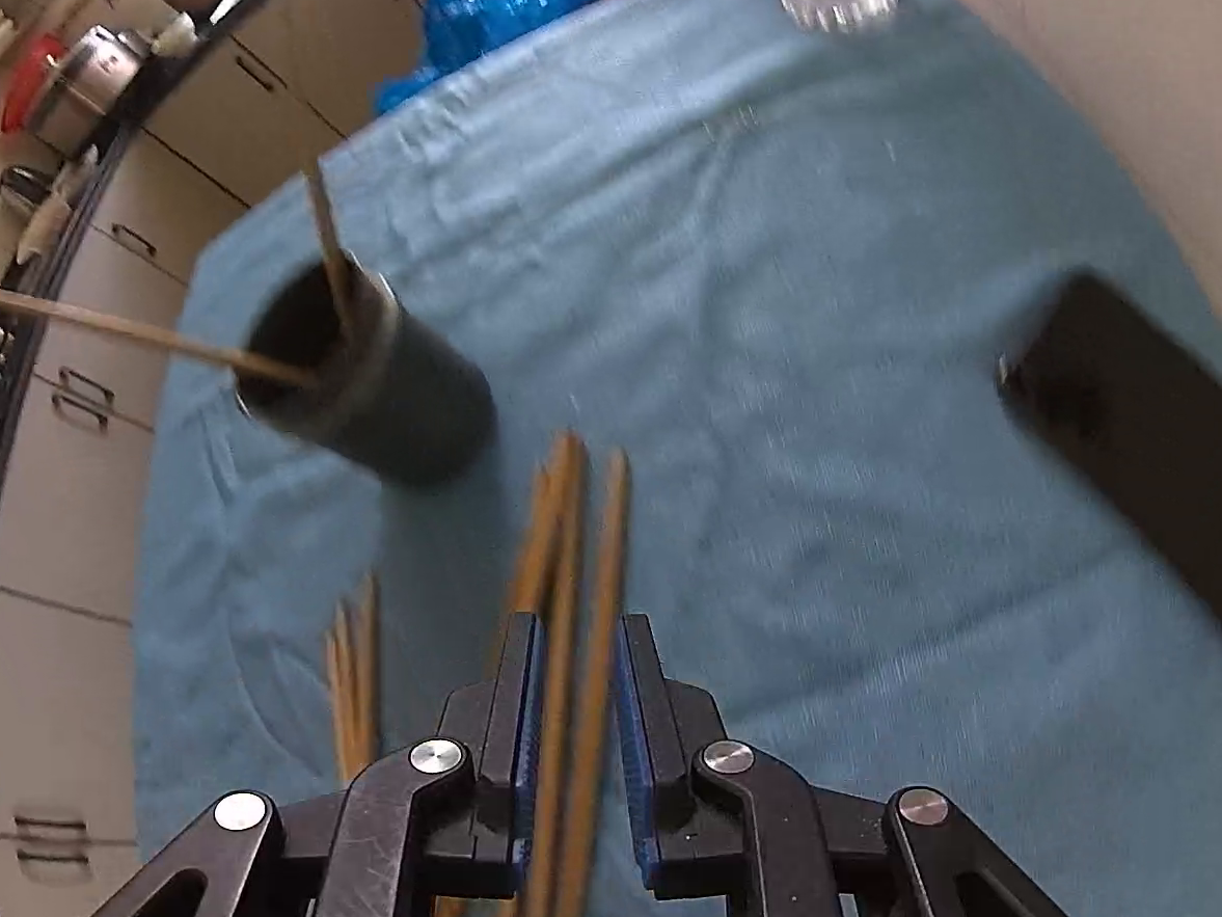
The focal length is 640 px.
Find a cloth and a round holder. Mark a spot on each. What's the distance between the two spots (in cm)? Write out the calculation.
Cloth: at (706, 235), depth ≈ 29.3 cm
Round holder: at (395, 403), depth ≈ 25.9 cm
Gap in the image plane ≈ 16.5 cm
Depth gap = 29.3 - 25.9 = 3.4 cm
Distance = √(gap in the image plane² + depth gap²) = √(16.5² + 3.4²) = 16.8 cm
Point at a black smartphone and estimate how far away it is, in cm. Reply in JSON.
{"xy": [1110, 366], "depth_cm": 18.0}
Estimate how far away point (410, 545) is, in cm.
31.1
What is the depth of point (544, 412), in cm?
30.1
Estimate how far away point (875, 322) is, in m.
0.242
